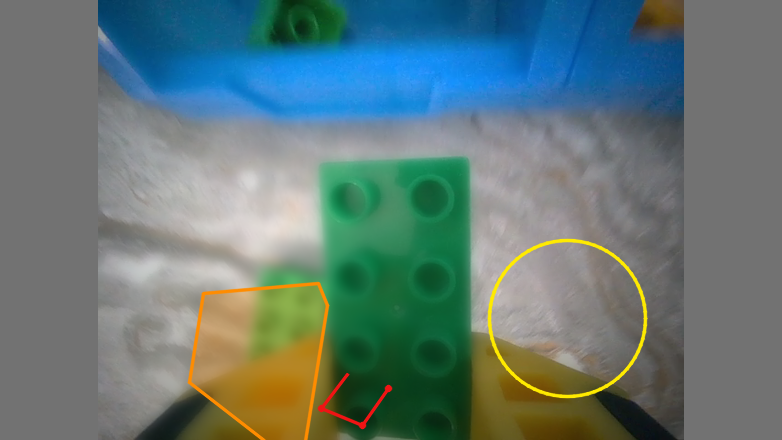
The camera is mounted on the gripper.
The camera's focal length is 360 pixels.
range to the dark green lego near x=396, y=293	7.7cm
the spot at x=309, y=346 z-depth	8.2cm
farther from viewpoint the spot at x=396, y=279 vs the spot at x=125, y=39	The spot at x=125, y=39
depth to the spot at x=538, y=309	16.7cm
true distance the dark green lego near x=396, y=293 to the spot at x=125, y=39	11.9cm
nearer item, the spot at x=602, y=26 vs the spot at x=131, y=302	The spot at x=602, y=26
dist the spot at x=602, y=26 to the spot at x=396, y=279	8.6cm
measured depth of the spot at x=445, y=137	17.2cm
